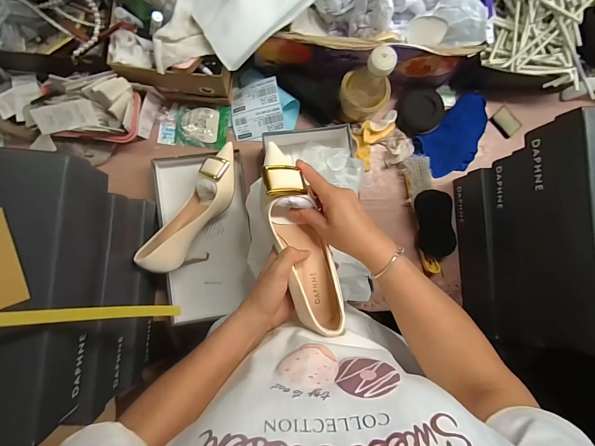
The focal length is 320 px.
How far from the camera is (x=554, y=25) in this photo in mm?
574

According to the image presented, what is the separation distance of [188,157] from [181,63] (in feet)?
0.57

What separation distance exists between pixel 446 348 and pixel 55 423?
1.430ft

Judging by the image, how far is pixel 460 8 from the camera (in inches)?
20.05

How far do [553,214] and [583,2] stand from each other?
42.3 cm

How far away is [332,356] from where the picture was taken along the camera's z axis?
1.030 ft

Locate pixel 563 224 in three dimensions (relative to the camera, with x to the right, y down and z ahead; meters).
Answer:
(0.344, 0.002, 0.416)

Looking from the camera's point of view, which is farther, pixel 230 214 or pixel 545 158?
pixel 230 214

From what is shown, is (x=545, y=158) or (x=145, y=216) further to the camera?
(x=145, y=216)

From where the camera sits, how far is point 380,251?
38.5cm

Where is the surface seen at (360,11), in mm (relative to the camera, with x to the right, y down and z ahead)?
(102, -342, 511)

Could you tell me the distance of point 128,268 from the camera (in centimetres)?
48.5

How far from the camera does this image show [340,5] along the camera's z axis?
1.700 feet

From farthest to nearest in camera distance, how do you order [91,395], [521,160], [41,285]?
[521,160]
[91,395]
[41,285]

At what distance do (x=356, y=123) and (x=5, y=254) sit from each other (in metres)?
0.55

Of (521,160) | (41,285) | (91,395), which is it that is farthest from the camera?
(521,160)

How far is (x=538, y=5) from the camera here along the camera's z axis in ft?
1.89

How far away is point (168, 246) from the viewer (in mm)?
509

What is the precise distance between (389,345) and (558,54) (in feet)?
1.94

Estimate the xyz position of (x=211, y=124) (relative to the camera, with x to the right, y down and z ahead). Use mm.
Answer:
(-165, -190, 612)

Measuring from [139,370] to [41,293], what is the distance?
27.4cm

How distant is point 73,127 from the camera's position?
21.19 inches

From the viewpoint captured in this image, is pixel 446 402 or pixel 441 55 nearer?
pixel 446 402
